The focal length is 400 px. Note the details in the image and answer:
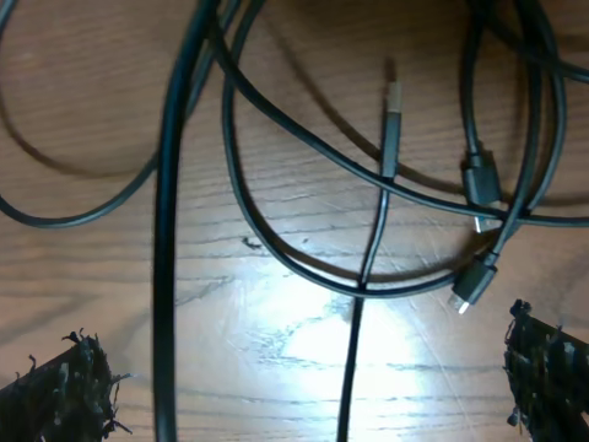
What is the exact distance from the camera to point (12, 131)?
0.663 ft

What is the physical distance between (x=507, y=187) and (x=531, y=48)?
58 millimetres

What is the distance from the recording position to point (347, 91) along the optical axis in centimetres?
17.7

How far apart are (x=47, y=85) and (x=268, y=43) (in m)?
0.11

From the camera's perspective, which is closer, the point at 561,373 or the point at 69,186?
the point at 561,373

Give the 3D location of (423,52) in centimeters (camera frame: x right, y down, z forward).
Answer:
(5.5, -7.2, 16.9)

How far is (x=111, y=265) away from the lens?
21.6cm

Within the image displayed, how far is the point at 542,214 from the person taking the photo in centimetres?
18.0

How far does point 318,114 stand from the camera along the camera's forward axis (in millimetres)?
181

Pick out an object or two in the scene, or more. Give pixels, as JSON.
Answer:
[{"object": "black cables", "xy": [312, 160]}]

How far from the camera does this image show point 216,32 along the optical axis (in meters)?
0.17

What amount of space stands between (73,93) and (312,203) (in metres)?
0.13

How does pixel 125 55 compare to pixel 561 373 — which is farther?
pixel 125 55

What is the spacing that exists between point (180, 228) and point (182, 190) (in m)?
0.02

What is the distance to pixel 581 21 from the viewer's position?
0.16 metres

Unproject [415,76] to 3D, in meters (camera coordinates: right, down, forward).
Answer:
(0.052, -0.063, 0.172)

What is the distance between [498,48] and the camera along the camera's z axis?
165mm

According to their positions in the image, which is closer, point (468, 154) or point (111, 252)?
point (468, 154)
